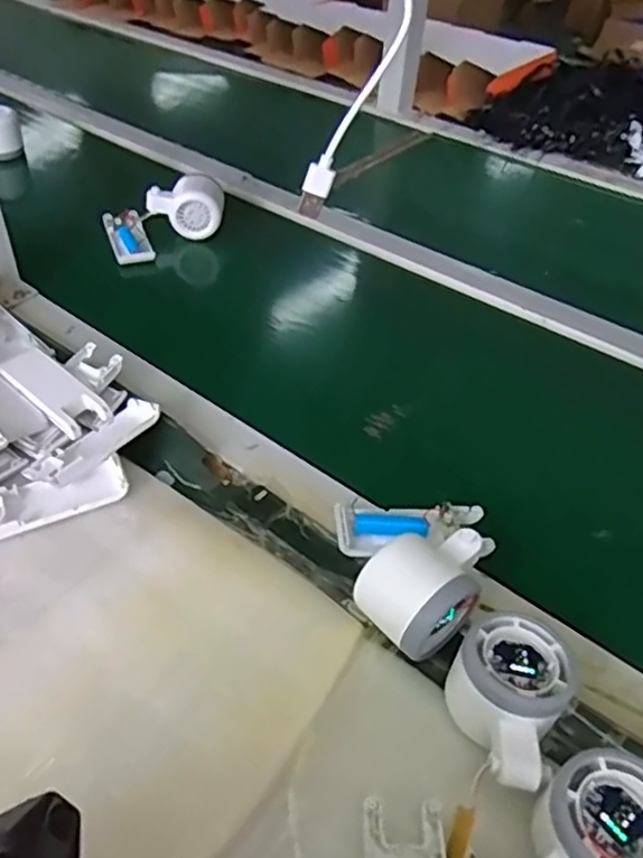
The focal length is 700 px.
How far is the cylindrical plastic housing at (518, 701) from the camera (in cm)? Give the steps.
Edges: (553, 633), (492, 775)
Physical size ≈ 8.3 cm
Size in the image = √((553 - 492)² + (775 - 633)²) = 155 px
Distance = focal length · physical size / size in the image = 700 · 8.3 / 155 = 37.5 cm
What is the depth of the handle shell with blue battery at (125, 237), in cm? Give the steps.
Edges: (123, 210), (141, 263)
Physical size ≈ 6.2 cm
Size in the image = √((141 - 123)² + (263 - 210)²) = 56 px
Distance = focal length · physical size / size in the image = 700 · 6.2 / 56 = 77.5 cm
